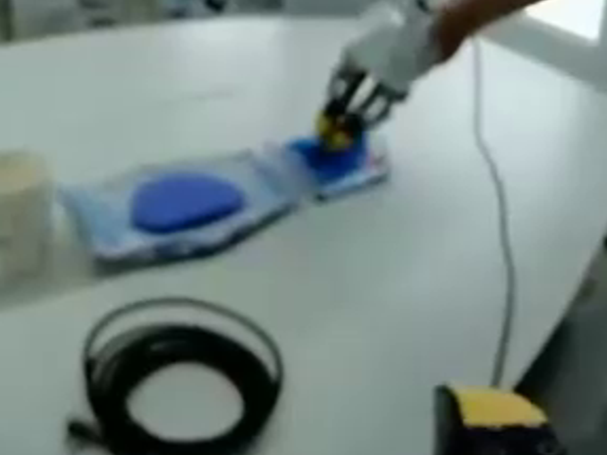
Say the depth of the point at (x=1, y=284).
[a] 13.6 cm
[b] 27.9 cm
b
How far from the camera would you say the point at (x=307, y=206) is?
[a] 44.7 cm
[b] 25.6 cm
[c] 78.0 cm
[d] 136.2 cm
a
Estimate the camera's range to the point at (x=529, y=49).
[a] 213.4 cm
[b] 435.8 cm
a
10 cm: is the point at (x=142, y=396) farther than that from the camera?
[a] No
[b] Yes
b
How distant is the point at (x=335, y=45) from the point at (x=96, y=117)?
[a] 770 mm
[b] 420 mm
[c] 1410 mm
a
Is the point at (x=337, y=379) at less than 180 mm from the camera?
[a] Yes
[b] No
b
